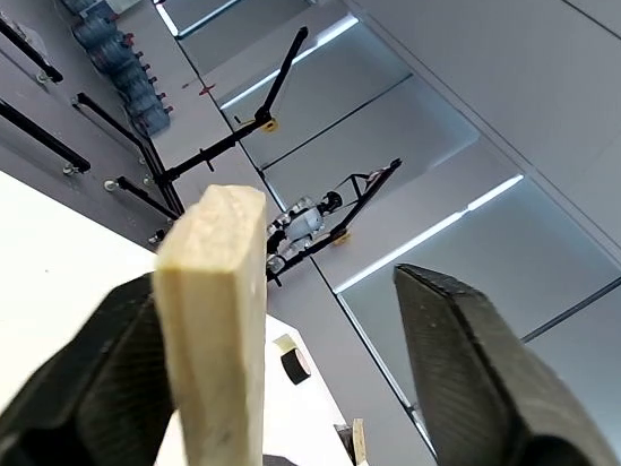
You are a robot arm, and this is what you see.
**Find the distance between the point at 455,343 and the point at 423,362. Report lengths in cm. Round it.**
approximately 2 cm

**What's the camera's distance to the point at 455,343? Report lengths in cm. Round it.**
approximately 6 cm

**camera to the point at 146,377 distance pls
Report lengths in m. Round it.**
approximately 0.07 m

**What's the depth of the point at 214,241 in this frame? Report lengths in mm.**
approximately 60 mm

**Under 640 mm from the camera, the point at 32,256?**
yes

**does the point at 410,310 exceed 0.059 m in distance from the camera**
yes

